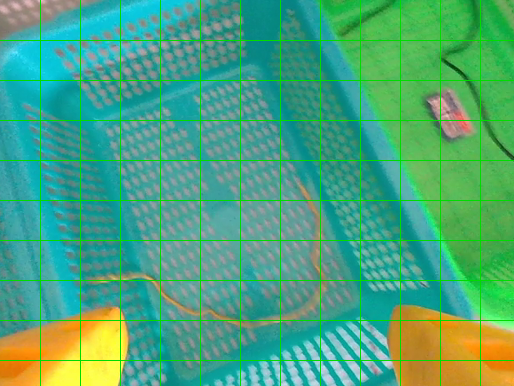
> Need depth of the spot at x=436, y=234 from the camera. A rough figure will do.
24cm
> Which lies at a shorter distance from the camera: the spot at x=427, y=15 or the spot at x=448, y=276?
the spot at x=448, y=276
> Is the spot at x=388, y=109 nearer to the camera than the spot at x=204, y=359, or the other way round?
the spot at x=204, y=359
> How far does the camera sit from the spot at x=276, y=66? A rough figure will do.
35cm
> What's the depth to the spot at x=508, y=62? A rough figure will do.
38cm
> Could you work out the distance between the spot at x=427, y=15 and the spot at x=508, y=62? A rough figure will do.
10cm
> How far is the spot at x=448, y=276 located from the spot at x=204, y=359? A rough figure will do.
22cm
